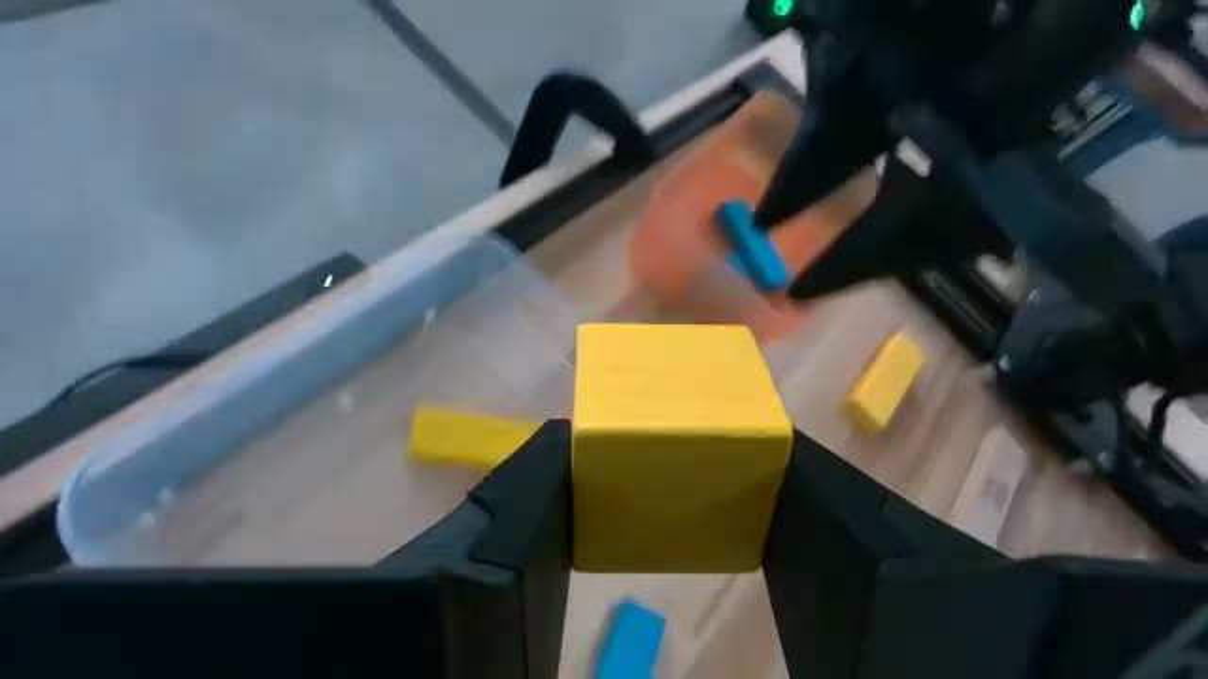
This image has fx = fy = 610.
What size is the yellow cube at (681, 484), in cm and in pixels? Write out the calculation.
Real size ≈ 4.0 cm
Edge pixels: (681, 325), (681, 572)
Size in the image = 572 − 325 = 247 px
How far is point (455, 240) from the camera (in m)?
0.305
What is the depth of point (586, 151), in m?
0.454
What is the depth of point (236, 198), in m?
1.257
